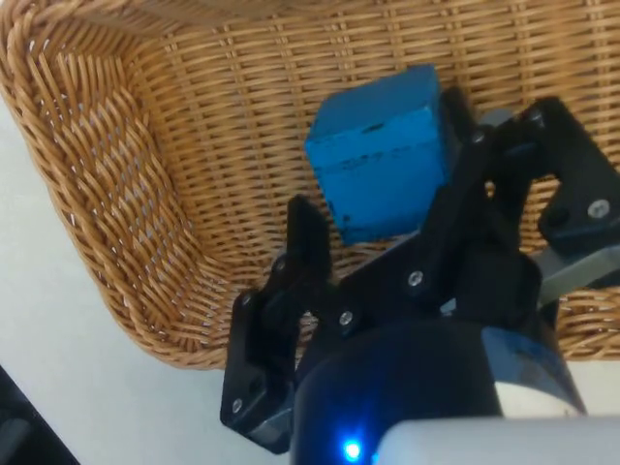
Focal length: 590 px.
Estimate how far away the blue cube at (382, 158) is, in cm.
23.4
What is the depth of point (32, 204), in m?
0.355
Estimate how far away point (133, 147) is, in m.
0.293
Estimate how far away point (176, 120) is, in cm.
29.5
